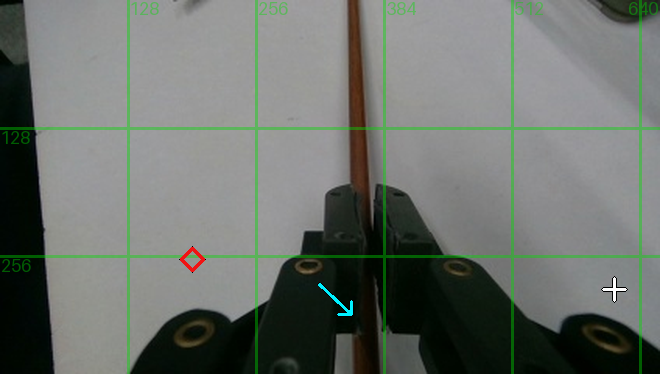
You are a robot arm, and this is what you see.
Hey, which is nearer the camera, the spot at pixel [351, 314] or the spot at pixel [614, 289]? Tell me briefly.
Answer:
The spot at pixel [351, 314], by the look of it.
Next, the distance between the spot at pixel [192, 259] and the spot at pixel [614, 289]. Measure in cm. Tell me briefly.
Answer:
Roughly 14.0 cm in a straight line.
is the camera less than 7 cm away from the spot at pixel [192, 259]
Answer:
No.
